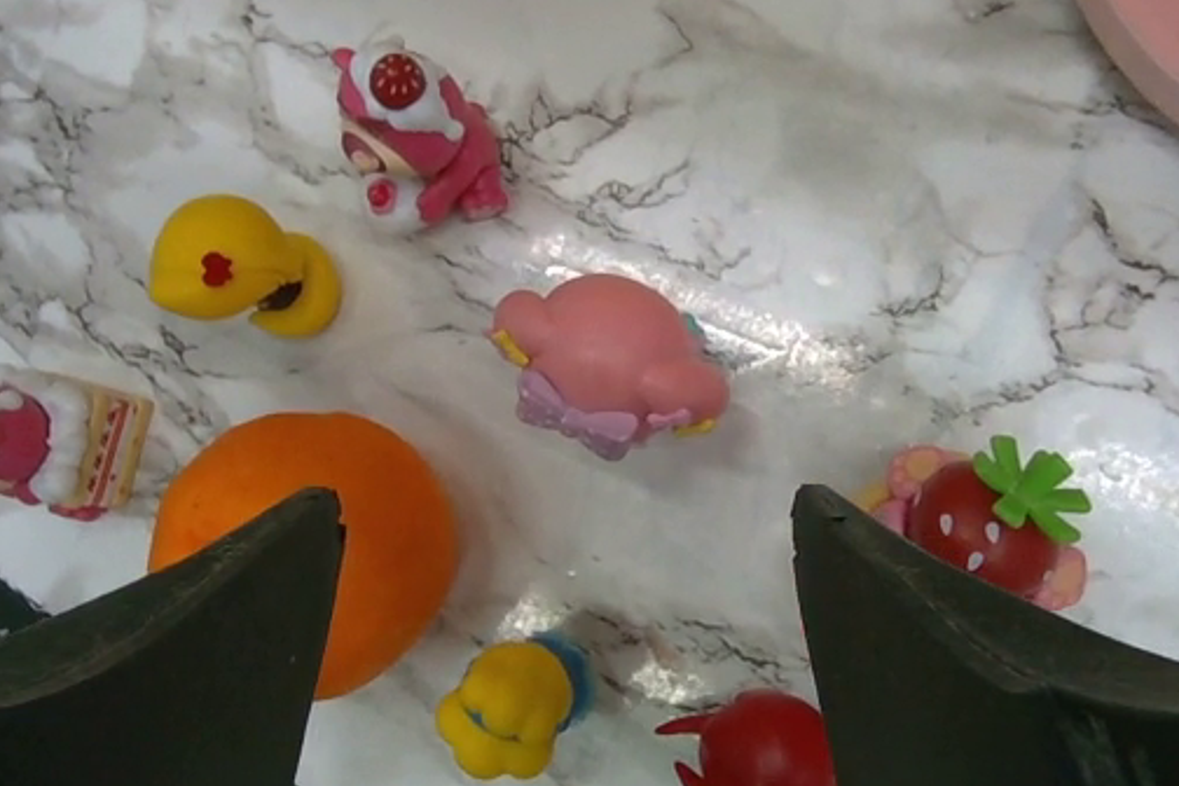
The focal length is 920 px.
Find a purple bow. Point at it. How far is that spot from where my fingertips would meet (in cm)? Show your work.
Where the fingertips would meet: at (562, 512), depth: about 14.9 cm
Purple bow: at (607, 433), depth: about 20.7 cm
Forward = object depth - fingertip depth = 20.7 - 14.9 = 5.8 cm
Right of the fingertips: about 0.8 cm
Down from the fingertips: about -1.0 cm
Straight-line distance = sqrt(forward^2 + right^2 + down^2) = sqrt(5.8^2 + 0.8^2 + (-1.0)^2) = 5.9 cm
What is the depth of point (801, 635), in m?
0.24
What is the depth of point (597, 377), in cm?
20.8
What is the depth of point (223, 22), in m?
0.32
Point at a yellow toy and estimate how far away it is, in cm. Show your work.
Pixel: (525, 691)
Edges: (468, 670), (556, 736)
Apparent size = sqrt((556 - 468)^2 + (736 - 670)^2) = 110 px
Real size: about 2.5 cm
Depth = focal length * real size / apparent size = 920 * 2.5 / 110 = 20.9 cm
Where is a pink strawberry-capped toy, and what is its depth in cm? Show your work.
Pixel: (618, 373)
Edges: (519, 390), (700, 333)
Apparent size = sqrt((700 - 519)^2 + (390 - 333)^2) = 190 px
Real size: about 4.6 cm
Depth = focal length * real size / apparent size = 920 * 4.6 / 190 = 22.3 cm
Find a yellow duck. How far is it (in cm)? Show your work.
Pixel: (228, 263)
Edges: (156, 245), (339, 282)
Apparent size = sqrt((339 - 156)^2 + (282 - 245)^2) = 187 px
Real size: about 5.4 cm
Depth = focal length * real size / apparent size = 920 * 5.4 / 187 = 26.6 cm
